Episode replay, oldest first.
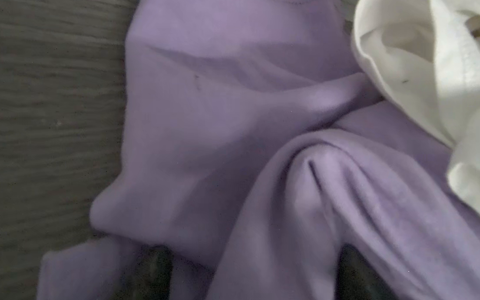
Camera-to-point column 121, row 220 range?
9.2 centimeters.

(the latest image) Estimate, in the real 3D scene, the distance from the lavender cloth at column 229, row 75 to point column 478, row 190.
9.1 centimeters.

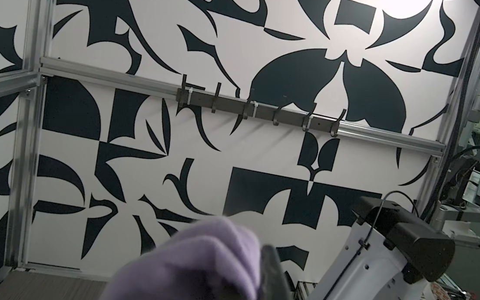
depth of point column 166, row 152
73.7 centimeters.

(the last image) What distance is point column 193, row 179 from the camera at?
76.6 centimeters.

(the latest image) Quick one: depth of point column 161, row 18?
63.2 centimeters.

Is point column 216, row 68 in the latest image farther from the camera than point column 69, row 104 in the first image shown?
Yes.

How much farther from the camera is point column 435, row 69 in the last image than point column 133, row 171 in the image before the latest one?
63.3 centimeters.

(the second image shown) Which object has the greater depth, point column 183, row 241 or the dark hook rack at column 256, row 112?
The dark hook rack at column 256, row 112.

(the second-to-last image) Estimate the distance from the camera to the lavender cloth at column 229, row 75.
11.9 centimeters.

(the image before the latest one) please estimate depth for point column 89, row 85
10.4 centimeters.

